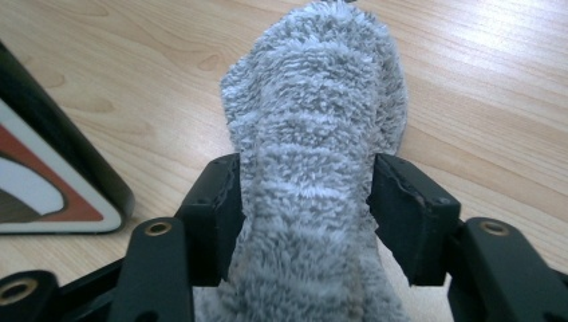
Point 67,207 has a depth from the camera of 13.2 centimeters.
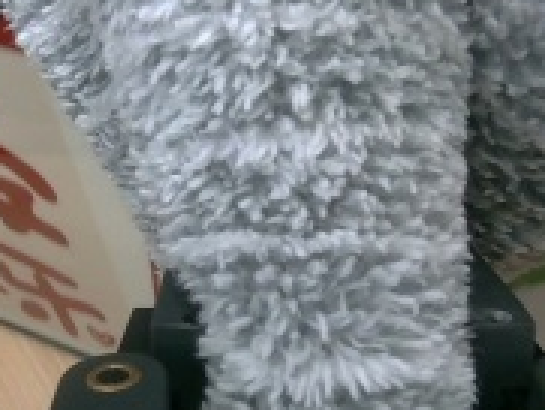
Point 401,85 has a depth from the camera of 6.9 centimeters.
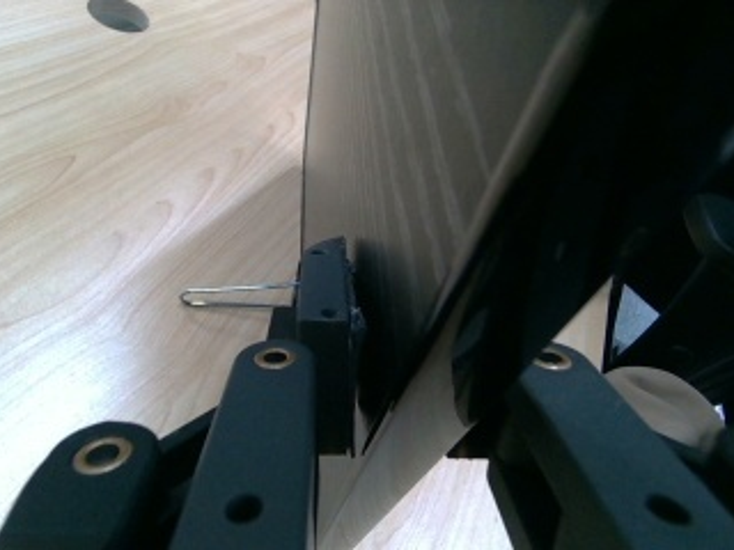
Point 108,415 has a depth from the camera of 23.3 centimeters.
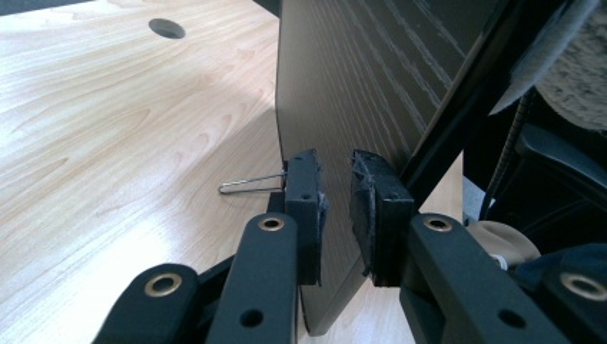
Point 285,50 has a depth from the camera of 33.3 centimeters.
